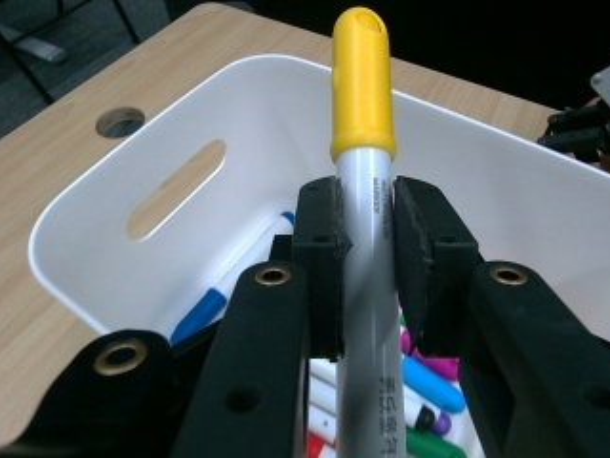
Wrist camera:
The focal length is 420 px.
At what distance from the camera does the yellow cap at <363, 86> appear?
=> Approx. 12.5 centimeters
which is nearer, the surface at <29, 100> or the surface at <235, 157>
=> The surface at <235, 157>
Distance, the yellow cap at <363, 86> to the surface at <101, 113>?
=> Approx. 41.3 centimeters
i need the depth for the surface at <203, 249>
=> Approx. 29.1 centimeters
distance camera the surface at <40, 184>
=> Approx. 40.0 centimeters
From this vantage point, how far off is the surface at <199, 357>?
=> Approx. 7.4 centimeters
